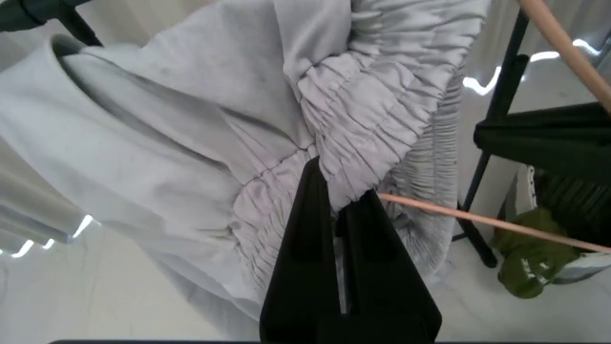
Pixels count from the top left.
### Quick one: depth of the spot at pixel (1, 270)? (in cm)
It's roughly 162.3 cm from the lens.

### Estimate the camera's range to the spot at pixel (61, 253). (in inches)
Maybe 62.7 in.

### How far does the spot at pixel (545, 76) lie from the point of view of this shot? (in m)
About 1.509 m from the camera.

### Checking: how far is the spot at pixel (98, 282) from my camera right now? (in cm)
Somewhere near 145.0 cm.

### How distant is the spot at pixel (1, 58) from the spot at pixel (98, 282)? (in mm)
roughly 1004 mm

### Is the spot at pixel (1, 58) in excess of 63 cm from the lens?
yep

